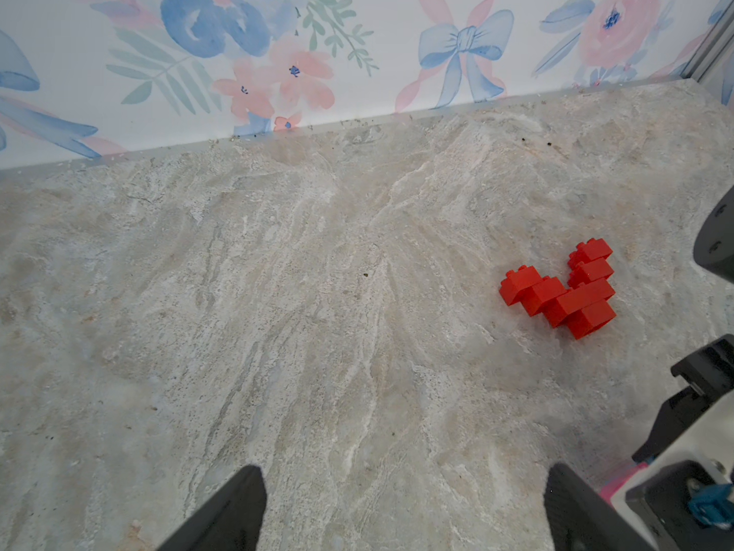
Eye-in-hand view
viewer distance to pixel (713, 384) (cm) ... 17.3
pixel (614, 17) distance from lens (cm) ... 49.7
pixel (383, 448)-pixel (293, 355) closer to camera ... pixel (383, 448)
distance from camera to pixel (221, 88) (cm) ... 45.0
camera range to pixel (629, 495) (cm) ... 14.8
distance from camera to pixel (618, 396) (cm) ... 30.0
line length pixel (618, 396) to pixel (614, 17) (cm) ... 54.3
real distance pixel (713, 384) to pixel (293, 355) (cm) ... 30.8
